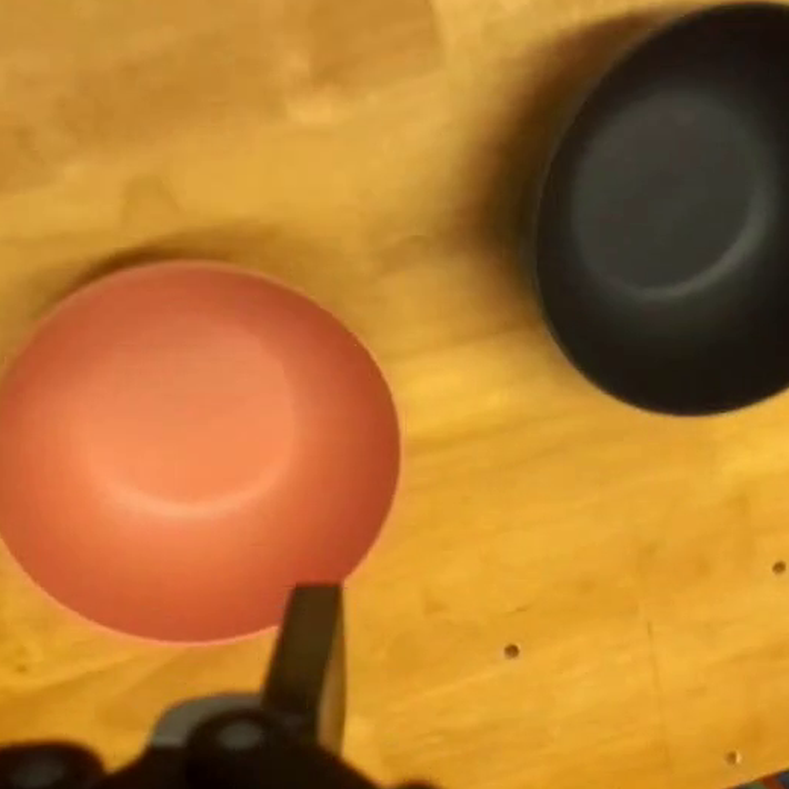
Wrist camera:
Depth to the pink bowl at pixel 190,443, please. No need to be exact. Answer: 0.51 meters
What's the depth of the black bowl at pixel 729,178 in this frame? No need to be exact. Answer: 0.52 meters
Does a 0.3 meters opening suffice to grasp the pink bowl at pixel 190,443 across its width? Yes or no? Answer: yes
